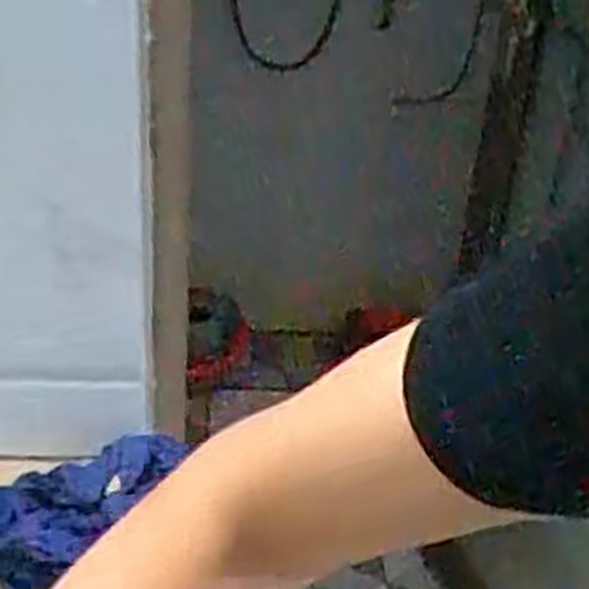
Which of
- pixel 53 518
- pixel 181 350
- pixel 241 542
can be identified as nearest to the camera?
pixel 241 542

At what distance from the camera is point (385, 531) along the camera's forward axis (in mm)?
408

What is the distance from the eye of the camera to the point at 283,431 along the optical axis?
393 millimetres

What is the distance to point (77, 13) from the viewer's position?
2.193ft

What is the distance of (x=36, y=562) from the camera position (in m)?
0.727

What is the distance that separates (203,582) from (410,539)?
0.281 feet

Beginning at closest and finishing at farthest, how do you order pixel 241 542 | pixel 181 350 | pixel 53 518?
pixel 241 542, pixel 53 518, pixel 181 350

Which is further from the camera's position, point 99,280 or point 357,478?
point 99,280

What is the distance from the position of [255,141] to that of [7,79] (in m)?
0.259

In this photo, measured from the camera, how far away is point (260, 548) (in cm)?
39.5

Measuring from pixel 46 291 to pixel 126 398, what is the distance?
128 mm

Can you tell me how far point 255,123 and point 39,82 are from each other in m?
0.268

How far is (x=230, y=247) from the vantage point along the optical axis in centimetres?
71.2

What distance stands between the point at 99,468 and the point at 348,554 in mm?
361

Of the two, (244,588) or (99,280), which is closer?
(244,588)

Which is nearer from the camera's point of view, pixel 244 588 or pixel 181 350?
pixel 244 588

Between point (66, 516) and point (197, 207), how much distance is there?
0.804 feet

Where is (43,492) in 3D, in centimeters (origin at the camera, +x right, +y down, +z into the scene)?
(-18.0, 14.3, 72.1)

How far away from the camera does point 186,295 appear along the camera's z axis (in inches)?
29.51

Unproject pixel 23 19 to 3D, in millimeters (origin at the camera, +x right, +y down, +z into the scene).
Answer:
(-180, -183, 671)

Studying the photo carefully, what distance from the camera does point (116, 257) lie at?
2.420ft

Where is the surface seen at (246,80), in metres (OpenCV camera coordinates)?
(-0.026, -0.112, 0.538)

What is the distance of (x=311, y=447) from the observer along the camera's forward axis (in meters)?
0.387
